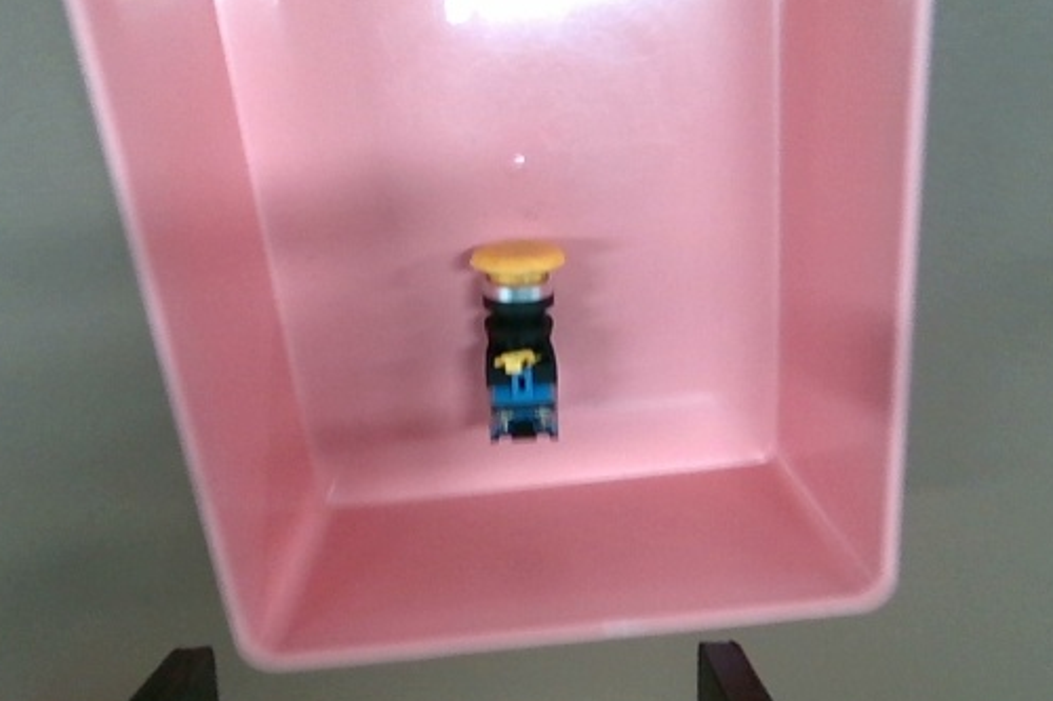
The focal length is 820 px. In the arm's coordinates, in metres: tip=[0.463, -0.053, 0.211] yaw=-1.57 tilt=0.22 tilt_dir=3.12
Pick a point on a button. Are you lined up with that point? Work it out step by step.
Button: at (512, 344)
Where the gripper would land: (482, 358)
Gap right in the picture ≈ 0.012 m
Gap up in the picture ≈ 0.006 m
Picture right, in the arm's axes = (cos(yaw), sin(yaw)) = (cos(-1.57), sin(-1.57)) = (0.001, -1.000)
Picture up, in the arm's axes = (-sin(yaw), cos(yaw)) = (1.000, 0.001)
Move = gap right × picture right + gap up × picture up = 0.012 × (0.001, -1.000) + 0.006 × (1.000, 0.001) = (0.006, -0.012) m
New position = tip + move = (0.463, -0.053) + (0.006, -0.012) = (0.469, -0.065) m
Length of the move = √(0.006² + (-0.012)²) = 0.013 m
Lined up (within 0.02 m)? 0.013 < 0.02, so yes
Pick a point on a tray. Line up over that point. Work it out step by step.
Tray: at (224, 335)
Where the gripper would land: (482, 358)
Gap right in the picture ≈ -0.096 m
Gap up in the picture ≈ 0.019 m
Picture right, in the arm's axes = (cos(yaw), sin(yaw)) = (cos(-1.57), sin(-1.57)) = (0.001, -1.000)
Picture up, in the arm's axes = (-sin(yaw), cos(yaw)) = (1.000, 0.001)
Move = gap right × picture right + gap up × picture up = -0.096 × (0.001, -1.000) + 0.019 × (1.000, 0.001) = (0.019, 0.096) m
New position = tip + move = (0.463, -0.053) + (0.019, 0.096) = (0.482, 0.043) m
Length of the move = √(0.019² + 0.096²) = 0.098 m
Lined up to begin with (within 0.02 m)? 0.098 ≥ 0.02, so no
